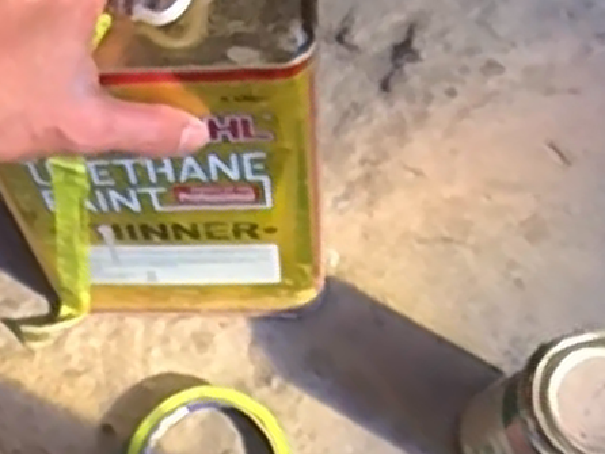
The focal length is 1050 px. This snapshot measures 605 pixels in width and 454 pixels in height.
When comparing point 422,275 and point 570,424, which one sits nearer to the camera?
point 570,424

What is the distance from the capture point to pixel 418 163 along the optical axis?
2.307 feet

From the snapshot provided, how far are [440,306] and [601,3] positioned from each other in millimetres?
258

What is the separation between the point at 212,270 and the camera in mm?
588

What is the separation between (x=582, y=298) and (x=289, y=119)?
297 mm

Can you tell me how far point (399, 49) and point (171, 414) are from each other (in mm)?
296

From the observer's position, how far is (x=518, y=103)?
71.7cm

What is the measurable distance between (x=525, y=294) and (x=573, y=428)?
0.185m

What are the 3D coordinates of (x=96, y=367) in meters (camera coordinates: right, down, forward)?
(-0.125, 0.086, 0.634)

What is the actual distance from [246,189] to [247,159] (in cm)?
1.9

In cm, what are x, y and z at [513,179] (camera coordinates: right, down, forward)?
(13.4, -3.1, 70.3)

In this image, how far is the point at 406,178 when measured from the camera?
699 millimetres

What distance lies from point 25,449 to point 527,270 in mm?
330

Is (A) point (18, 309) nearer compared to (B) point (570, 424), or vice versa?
(B) point (570, 424)

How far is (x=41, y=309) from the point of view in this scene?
2.137 ft

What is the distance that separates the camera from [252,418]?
0.604 meters

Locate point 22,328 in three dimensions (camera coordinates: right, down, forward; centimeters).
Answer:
(-17.4, 6.4, 64.2)

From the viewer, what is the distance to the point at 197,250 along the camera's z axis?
0.566 metres

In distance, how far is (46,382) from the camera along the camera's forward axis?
631mm

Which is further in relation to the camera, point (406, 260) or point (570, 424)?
point (406, 260)

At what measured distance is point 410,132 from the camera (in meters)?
0.710
